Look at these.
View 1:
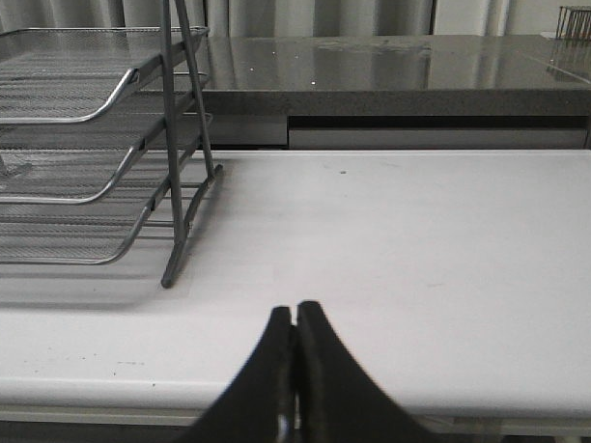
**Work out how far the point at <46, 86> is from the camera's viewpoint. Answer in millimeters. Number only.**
470

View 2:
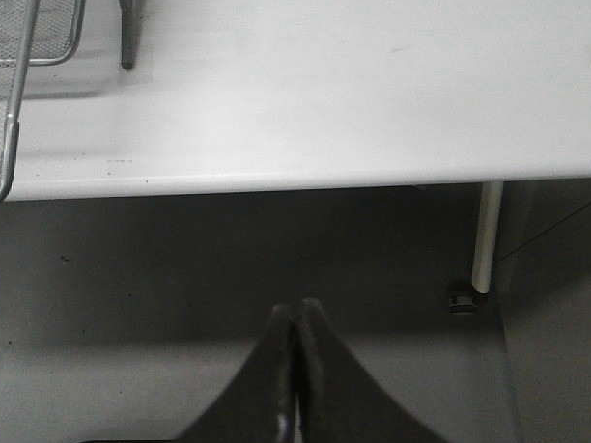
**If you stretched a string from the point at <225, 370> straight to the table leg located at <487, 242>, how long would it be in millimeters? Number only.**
616

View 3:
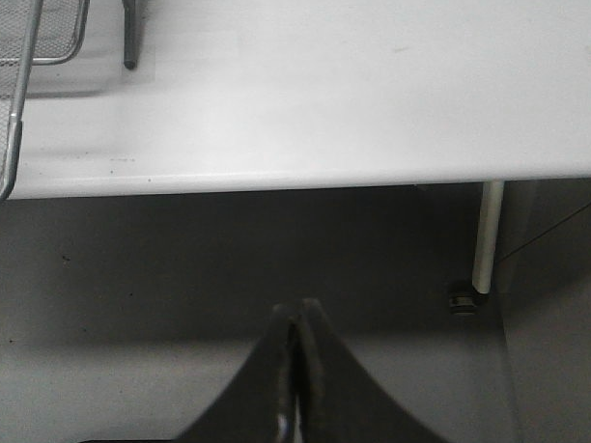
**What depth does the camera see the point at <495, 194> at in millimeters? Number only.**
869

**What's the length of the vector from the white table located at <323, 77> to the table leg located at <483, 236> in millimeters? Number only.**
642

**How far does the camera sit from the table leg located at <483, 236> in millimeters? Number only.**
941

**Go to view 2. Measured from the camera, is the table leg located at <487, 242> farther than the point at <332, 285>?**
nope

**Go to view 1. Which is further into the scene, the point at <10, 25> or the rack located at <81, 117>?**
point at <10, 25>

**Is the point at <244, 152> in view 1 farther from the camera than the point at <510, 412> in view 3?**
nope

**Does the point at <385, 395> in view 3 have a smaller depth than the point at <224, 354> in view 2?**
yep

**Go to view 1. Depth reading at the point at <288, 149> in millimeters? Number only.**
749

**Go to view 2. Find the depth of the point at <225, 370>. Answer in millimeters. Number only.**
1066

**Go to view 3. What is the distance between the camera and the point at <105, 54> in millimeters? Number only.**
430

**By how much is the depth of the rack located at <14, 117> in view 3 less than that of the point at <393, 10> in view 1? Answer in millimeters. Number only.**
909

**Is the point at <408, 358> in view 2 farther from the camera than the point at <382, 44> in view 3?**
yep

